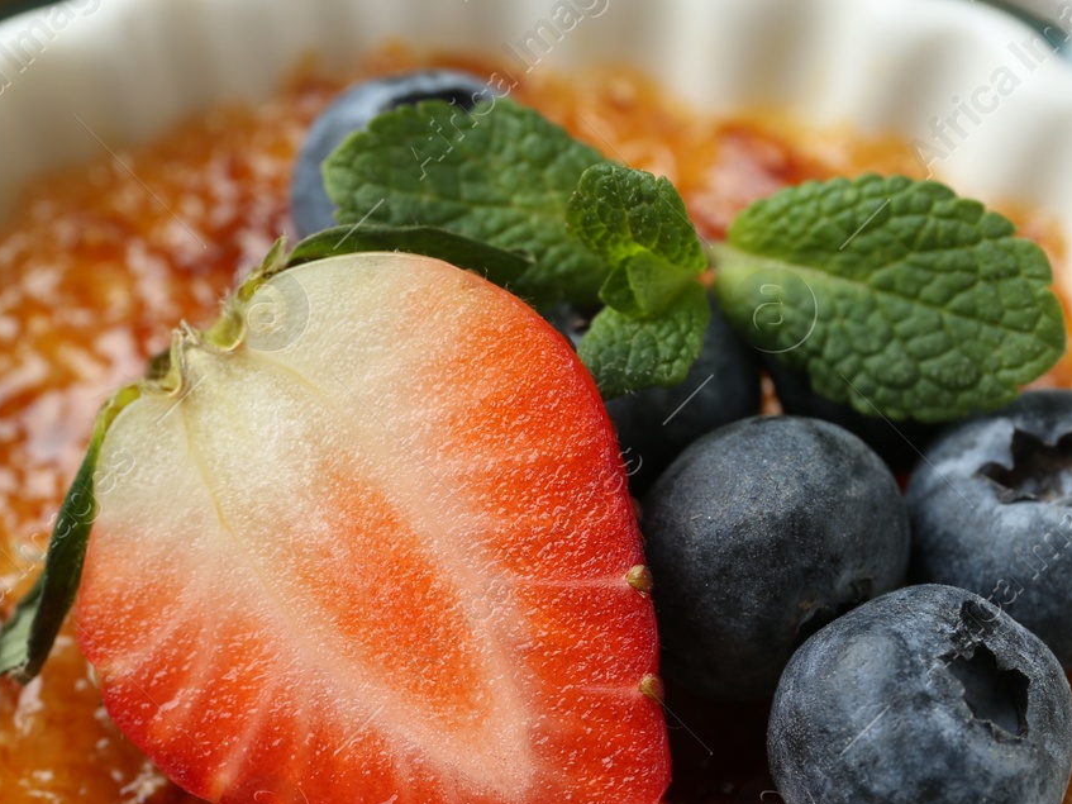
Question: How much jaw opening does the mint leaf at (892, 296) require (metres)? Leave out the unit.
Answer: 0.014

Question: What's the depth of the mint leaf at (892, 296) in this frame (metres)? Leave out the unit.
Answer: 0.136

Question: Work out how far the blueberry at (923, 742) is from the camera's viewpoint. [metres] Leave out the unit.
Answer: 0.116

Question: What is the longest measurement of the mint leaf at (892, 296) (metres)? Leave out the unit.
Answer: 0.021

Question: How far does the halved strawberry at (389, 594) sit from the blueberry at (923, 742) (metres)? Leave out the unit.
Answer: 0.029

